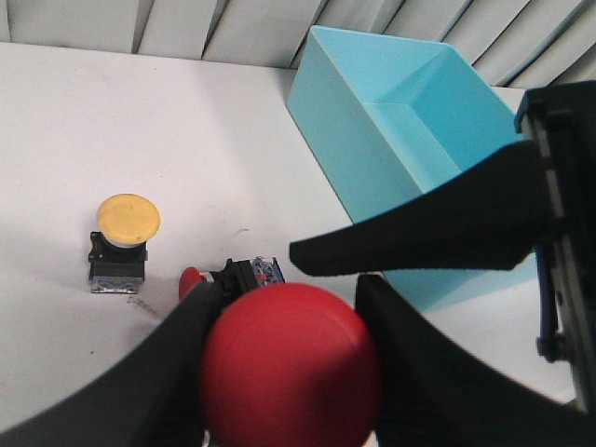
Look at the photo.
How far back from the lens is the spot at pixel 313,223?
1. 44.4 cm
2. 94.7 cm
1
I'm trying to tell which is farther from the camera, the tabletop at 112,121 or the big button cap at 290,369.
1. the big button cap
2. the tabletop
2
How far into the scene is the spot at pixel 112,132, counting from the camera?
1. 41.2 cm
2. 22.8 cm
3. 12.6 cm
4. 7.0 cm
1
